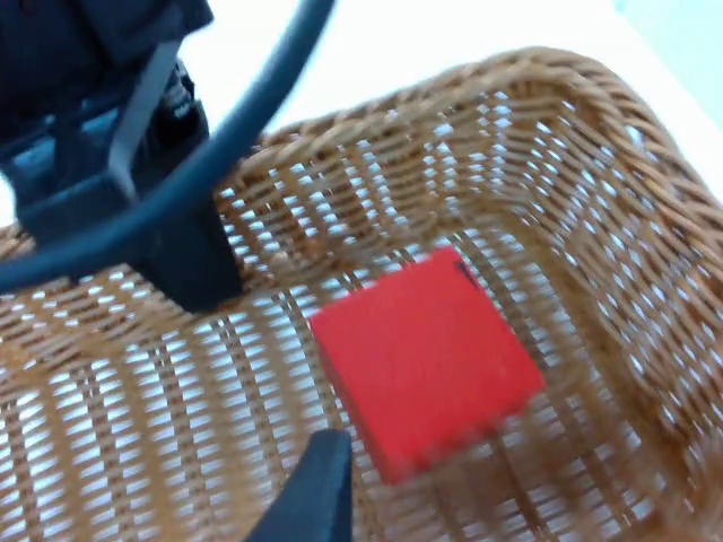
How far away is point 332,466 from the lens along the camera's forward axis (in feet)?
0.321

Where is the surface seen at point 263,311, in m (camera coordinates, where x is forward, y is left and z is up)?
(0.312, 0.044, -0.010)

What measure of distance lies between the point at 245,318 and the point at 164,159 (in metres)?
0.118

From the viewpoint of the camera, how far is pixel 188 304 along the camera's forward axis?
243 mm

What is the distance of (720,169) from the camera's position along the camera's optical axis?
0.397m

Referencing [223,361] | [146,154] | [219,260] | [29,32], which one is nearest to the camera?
[29,32]

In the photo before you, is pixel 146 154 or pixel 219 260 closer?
pixel 146 154

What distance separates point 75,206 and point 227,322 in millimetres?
156

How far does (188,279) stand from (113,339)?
3.29 inches

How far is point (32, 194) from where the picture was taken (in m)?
0.165

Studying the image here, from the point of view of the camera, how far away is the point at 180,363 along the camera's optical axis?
30.1 centimetres

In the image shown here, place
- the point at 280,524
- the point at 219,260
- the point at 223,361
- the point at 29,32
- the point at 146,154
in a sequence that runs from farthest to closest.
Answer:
1. the point at 223,361
2. the point at 219,260
3. the point at 146,154
4. the point at 29,32
5. the point at 280,524

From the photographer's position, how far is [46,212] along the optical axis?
0.157 meters

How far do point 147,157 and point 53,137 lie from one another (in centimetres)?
3.3

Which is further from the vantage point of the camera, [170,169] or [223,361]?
[223,361]

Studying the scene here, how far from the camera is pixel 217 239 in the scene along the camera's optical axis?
22.9 centimetres

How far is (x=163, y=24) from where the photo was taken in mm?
185

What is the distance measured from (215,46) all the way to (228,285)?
0.931ft

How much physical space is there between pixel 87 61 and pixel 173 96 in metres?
0.028

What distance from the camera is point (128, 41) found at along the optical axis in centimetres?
17.8

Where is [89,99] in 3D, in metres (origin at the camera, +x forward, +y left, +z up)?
(0.175, 0.068, 0.048)

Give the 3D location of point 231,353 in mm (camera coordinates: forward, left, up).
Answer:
(303, 57, -28)

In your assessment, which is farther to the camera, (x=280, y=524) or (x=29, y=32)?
(x=29, y=32)
